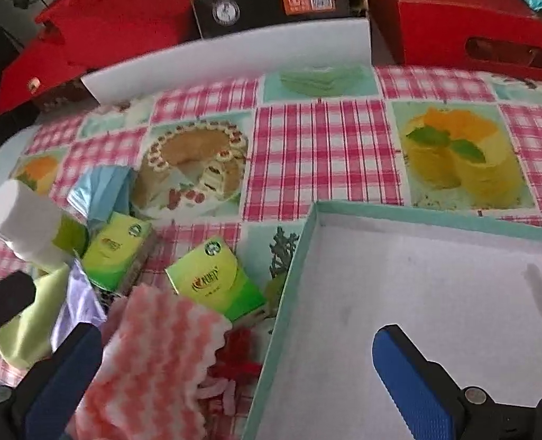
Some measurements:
Query: What's the depth to the tray at (441, 228)? Tell me briefly.
Result: It's 7.7 inches away.
Query: What's the depth to the pink wavy cloth at (155, 365)? Tell me briefly.
Result: It's 6.3 inches away.
Query: What's the depth to the checked tablecloth at (319, 143)? Tell me briefly.
Result: It's 10.6 inches away.
Query: What's the depth to the spot at (283, 318)? Tell me briefly.
Result: It's 7.1 inches away.
Query: What's the depth to the spot at (324, 32)? Tell me briefly.
Result: It's 12.7 inches away.
